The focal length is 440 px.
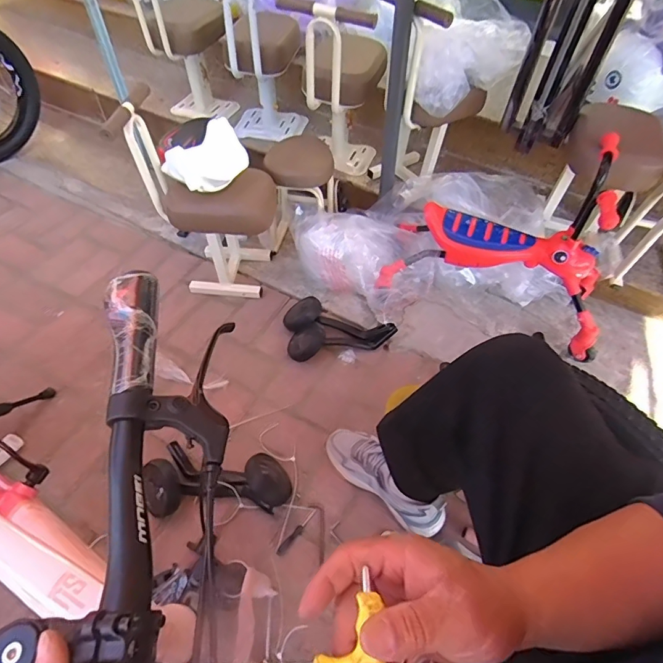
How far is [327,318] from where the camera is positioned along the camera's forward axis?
3.732 feet

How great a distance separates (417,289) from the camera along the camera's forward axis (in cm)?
108.6

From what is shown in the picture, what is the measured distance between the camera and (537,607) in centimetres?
29.0

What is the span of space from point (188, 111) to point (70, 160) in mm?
477

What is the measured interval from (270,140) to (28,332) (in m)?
0.886

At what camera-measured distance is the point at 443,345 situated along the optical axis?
44.79 inches

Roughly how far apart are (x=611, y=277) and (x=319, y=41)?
93.0 centimetres

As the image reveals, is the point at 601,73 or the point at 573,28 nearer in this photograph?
the point at 573,28

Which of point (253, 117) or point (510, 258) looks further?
point (253, 117)

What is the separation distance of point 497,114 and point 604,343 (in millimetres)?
713

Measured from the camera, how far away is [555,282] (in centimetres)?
110.8

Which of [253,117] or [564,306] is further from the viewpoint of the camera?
[253,117]

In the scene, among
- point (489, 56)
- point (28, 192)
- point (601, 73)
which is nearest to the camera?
point (489, 56)

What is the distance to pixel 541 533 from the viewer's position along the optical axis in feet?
1.641

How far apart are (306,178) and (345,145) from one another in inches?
12.83

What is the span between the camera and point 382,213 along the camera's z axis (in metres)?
1.265

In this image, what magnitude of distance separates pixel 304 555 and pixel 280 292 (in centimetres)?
66.6

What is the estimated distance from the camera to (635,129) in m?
0.978

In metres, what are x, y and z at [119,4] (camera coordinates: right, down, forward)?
(-0.731, -1.127, 1.502)

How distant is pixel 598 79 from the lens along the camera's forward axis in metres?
1.175

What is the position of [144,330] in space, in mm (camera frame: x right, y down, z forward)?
(-152, -1, 355)

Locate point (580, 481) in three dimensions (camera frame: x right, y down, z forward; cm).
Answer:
(28.0, 16.9, 49.2)

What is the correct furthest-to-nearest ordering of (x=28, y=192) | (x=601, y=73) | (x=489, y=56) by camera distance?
1. (x=28, y=192)
2. (x=601, y=73)
3. (x=489, y=56)
